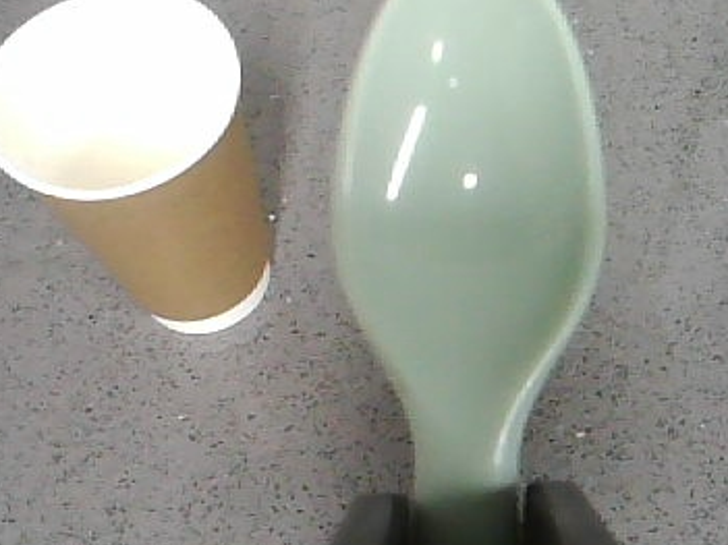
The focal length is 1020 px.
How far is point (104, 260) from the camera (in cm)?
38.5
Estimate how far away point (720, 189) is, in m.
0.477
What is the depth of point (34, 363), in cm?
44.4
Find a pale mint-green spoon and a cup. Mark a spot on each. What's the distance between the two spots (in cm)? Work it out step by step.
Pale mint-green spoon: at (467, 208), depth ≈ 15.3 cm
Cup: at (106, 100), depth ≈ 39.0 cm
Offset in the image plane ≈ 14.9 cm
Depth offset = 39.0 - 15.3 = 23.7 cm
Distance = √(offset in the image plane² + depth offset²) = √(14.9² + 23.7²) = 28.0 cm
